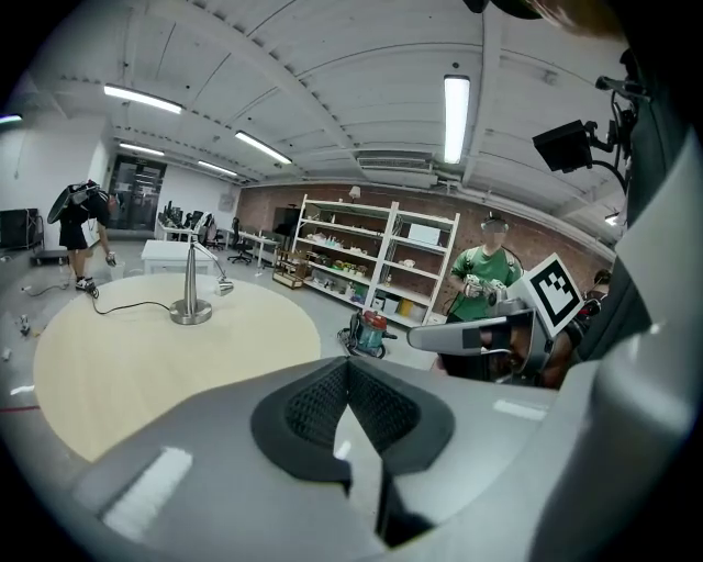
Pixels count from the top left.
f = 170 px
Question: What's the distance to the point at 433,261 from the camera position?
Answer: It's 2858mm away.

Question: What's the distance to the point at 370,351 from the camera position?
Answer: It's 1755mm away.

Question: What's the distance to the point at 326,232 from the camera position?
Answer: It's 3754mm away.

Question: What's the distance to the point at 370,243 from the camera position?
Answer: It's 3291mm away.

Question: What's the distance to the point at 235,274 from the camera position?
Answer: It's 3131mm away.

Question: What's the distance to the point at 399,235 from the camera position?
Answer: It's 3060mm away.

